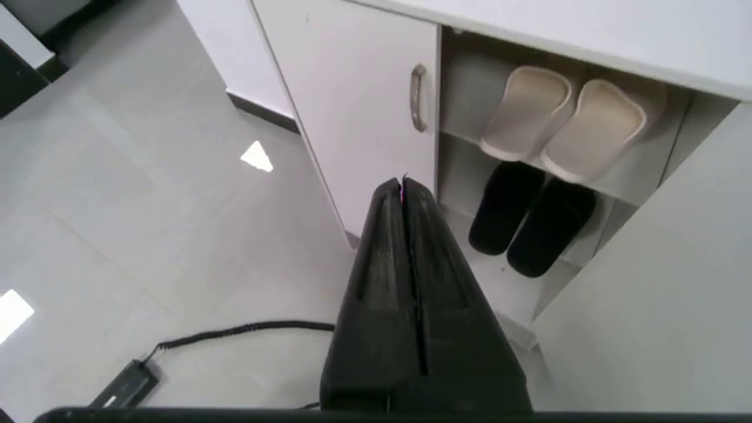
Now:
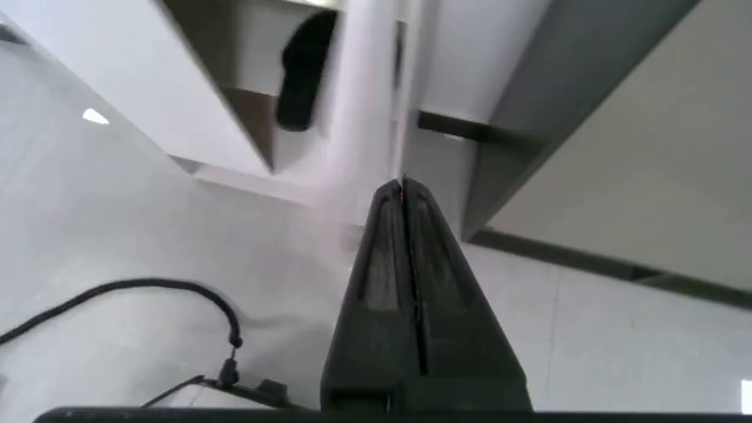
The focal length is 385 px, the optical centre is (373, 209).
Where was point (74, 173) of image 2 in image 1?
[260, 221]
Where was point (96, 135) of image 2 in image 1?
[284, 194]
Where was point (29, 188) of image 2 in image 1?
[226, 225]
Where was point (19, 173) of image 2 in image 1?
[221, 211]
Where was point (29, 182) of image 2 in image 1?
[227, 221]
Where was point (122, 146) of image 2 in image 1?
[302, 207]
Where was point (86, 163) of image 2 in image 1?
[271, 215]
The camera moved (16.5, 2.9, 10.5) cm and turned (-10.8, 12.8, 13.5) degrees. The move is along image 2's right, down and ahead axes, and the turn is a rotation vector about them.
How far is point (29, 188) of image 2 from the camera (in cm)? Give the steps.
Same point in image 1: (226, 225)
Lens distortion: small
Corrected for the turn = (226, 225) rotated by (10.8, -12.8, -13.5) degrees = (117, 199)
Shift in x = 117 − 29 = 88 px
Pixels from centre = 117 − 373 = -256 px
Depth = (focal length × move right − pixels from centre × move ahead) / shift = (385 × 16.5 − (-256) × 10.5) / 88 = (6352.5 − (-2688)) / 88 = 9040.5 / 88 = 102.7 cm
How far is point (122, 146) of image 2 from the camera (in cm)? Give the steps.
Same point in image 1: (302, 207)
Lens distortion: small
Corrected for the turn = (302, 207) rotated by (10.8, -12.8, -13.5) degrees = (199, 160)
Shift in x = 199 − 122 = 77 px
Pixels from centre = 199 − 373 = -174 px
Depth = (focal length × move right − pixels from centre × move ahead) / shift = (385 × 16.5 − (-174) × 10.5) / 77 = (6352.5 − (-1827)) / 77 = 8179.5 / 77 = 106.2 cm
